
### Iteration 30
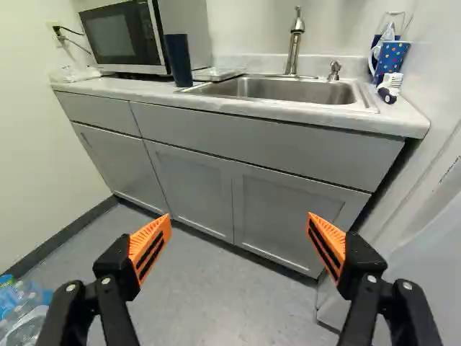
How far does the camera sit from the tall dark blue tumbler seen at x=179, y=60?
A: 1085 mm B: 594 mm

B: 594 mm

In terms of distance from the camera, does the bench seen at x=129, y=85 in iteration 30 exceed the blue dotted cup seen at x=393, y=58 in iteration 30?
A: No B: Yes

B: Yes


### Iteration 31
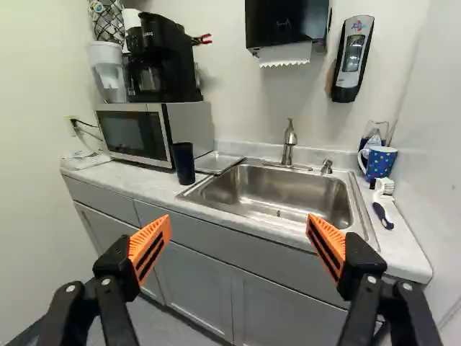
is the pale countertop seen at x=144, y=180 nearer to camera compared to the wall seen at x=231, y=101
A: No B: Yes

B: Yes

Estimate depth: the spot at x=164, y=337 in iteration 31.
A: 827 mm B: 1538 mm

A: 827 mm

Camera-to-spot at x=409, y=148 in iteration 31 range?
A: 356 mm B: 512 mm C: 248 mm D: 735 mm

B: 512 mm

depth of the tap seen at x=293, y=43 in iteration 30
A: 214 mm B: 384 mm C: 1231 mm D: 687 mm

D: 687 mm

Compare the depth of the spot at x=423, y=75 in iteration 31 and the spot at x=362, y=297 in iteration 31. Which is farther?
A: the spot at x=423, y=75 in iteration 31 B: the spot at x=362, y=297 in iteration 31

A: the spot at x=423, y=75 in iteration 31

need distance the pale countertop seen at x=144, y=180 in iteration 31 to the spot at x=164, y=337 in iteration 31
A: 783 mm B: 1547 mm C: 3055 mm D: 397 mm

A: 783 mm

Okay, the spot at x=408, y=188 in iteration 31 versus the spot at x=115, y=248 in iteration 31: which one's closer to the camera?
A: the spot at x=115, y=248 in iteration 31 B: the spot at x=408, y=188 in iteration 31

A: the spot at x=115, y=248 in iteration 31

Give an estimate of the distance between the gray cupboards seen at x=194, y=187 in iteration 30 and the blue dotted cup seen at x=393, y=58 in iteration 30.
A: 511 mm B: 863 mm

B: 863 mm

